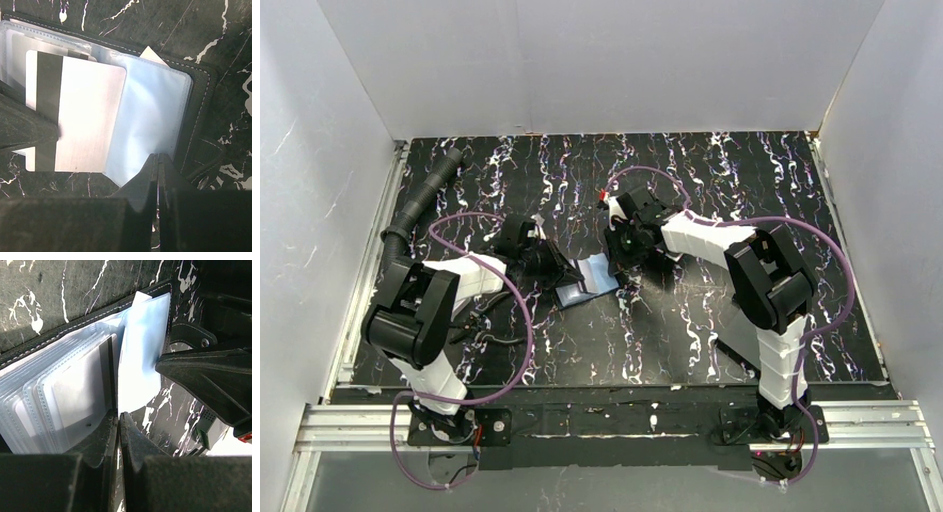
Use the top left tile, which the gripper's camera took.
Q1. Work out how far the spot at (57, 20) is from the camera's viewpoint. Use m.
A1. 0.161

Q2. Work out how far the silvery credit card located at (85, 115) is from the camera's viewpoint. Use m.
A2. 0.155

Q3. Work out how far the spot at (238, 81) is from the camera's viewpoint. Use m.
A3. 0.116

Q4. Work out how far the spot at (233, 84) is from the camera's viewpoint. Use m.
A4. 0.118

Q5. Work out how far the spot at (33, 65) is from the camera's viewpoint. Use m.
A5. 0.139

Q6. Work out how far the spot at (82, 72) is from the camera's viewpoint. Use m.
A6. 0.142

